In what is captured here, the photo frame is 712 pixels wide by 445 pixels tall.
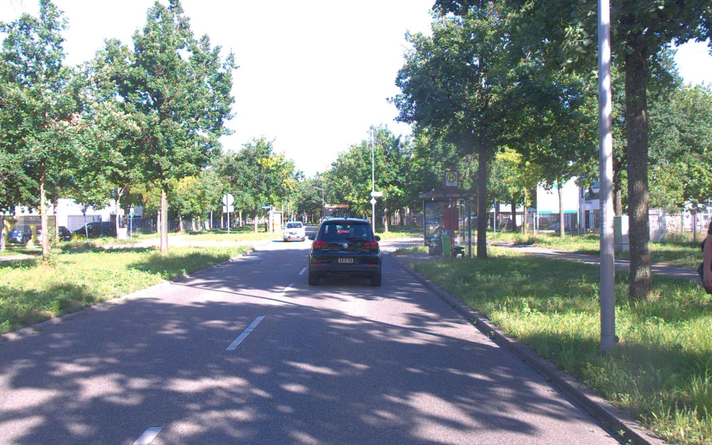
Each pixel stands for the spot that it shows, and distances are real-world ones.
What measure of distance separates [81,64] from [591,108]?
595 inches

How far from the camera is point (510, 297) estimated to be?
37.6 ft

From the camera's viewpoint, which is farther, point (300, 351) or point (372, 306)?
point (372, 306)

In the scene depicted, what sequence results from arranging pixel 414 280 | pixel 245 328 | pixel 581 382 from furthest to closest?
pixel 414 280 → pixel 245 328 → pixel 581 382

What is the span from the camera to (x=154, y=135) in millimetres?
26639

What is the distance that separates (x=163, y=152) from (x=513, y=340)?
22.4 metres

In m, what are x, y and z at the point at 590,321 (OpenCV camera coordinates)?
(3.01, 1.21, 8.41)

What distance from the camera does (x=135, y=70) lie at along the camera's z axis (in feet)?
84.0

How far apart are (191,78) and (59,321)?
19368mm

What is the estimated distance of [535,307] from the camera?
34.1 feet

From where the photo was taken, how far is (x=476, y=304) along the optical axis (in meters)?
11.3

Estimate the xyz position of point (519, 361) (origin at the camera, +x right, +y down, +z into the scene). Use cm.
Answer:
(186, 151, 747)

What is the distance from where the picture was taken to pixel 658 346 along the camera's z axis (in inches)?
273

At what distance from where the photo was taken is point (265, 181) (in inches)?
2608

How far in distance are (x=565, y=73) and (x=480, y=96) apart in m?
12.8

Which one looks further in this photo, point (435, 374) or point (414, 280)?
point (414, 280)

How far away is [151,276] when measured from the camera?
17701 mm

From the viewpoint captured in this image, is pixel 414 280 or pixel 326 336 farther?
pixel 414 280

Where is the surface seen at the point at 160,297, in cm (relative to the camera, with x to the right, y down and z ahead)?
(-438, 160, 1472)

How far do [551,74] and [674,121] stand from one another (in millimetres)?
18869

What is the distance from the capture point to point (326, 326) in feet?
32.4

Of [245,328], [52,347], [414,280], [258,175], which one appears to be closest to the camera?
[52,347]

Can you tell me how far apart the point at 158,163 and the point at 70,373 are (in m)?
21.2
